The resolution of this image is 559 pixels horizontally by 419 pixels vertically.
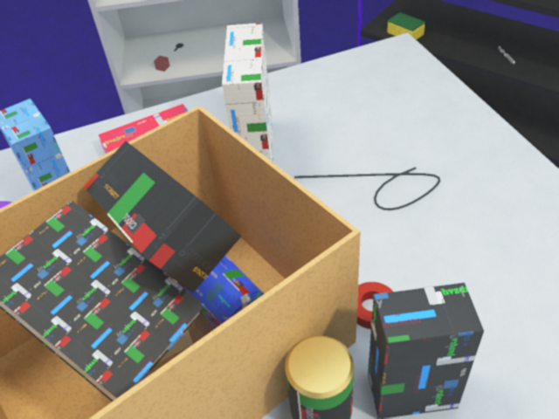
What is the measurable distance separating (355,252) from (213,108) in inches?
23.59

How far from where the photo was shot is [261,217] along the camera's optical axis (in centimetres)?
79.7

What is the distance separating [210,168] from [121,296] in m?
0.297

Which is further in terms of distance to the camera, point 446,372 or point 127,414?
point 446,372

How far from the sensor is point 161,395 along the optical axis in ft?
1.760

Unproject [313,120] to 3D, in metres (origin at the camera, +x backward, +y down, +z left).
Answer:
(-1.091, -0.163, -0.062)

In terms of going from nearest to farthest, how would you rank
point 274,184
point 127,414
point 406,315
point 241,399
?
point 127,414
point 406,315
point 241,399
point 274,184

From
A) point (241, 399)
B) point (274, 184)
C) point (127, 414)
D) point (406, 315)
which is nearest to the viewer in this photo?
point (127, 414)

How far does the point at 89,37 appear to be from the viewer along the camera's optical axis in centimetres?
264.7

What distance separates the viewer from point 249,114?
2.892 feet

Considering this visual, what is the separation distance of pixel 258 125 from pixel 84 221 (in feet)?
1.133

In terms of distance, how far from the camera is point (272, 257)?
2.759 feet

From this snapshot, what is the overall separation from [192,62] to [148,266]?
4.671 feet

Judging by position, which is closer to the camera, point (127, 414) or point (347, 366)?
point (127, 414)

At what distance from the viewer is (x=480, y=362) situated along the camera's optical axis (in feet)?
2.426

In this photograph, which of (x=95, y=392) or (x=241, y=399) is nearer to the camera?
(x=241, y=399)

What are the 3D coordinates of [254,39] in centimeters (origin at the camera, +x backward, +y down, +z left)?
(-91.6, -26.3, 3.9)

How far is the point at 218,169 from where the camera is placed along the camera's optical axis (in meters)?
0.832

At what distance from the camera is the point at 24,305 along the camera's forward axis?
0.570 meters

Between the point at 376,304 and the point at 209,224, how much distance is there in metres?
0.190

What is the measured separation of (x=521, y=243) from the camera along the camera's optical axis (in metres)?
0.862

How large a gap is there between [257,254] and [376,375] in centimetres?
28.1

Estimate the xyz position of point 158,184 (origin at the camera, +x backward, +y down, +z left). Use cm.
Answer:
(-61.1, -2.6, 12.5)
